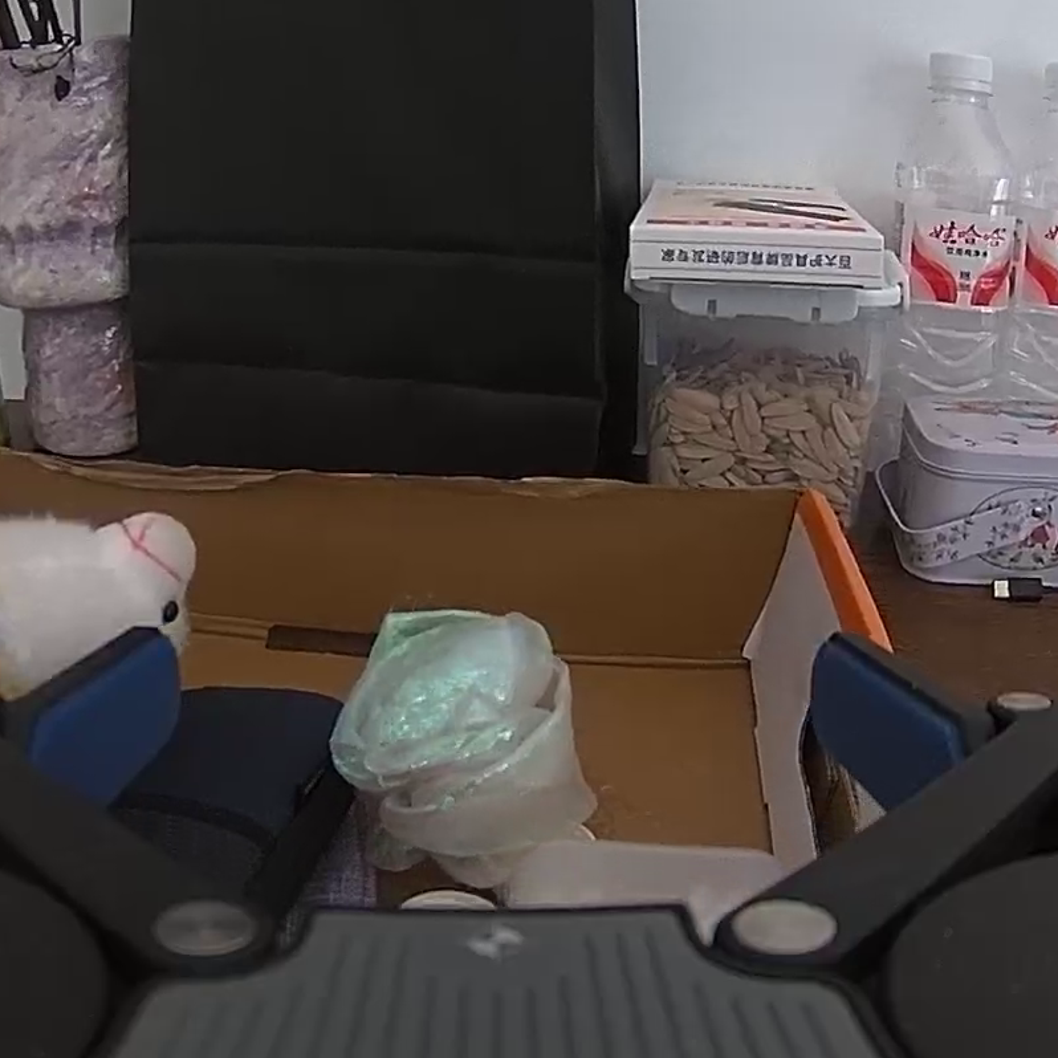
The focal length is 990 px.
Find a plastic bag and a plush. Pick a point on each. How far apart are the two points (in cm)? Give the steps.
Plastic bag: pixel (456, 737), depth ~ 21.8 cm
Plush: pixel (66, 587), depth ~ 20.6 cm
Difference in the image plane ~ 9.5 cm
Depth difference = 21.8 - 20.6 = 1.2 cm
Distance = sqrt(difference in the image plane**2 + depth difference**2) = sqrt(9.5**2 + 1.2**2) = 9.6 cm
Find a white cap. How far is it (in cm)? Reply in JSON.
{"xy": [949, 68], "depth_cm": 42.9}
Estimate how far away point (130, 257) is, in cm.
50.4
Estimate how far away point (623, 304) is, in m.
0.447
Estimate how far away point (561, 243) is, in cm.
42.7
